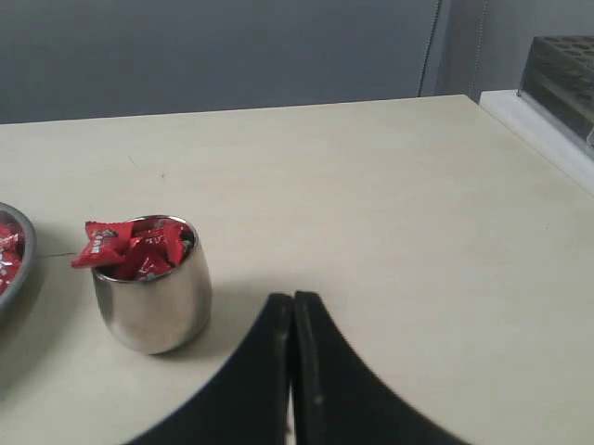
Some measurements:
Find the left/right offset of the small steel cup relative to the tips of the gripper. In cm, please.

left 8.6 centimetres

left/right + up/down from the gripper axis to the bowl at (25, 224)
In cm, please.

left 21.8 centimetres, down 7.7 centimetres

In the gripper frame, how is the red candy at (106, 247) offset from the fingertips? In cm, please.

left 11.1 centimetres, down 4.9 centimetres, forward 14.7 centimetres

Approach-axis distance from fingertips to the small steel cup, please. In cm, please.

around 14.1 centimetres

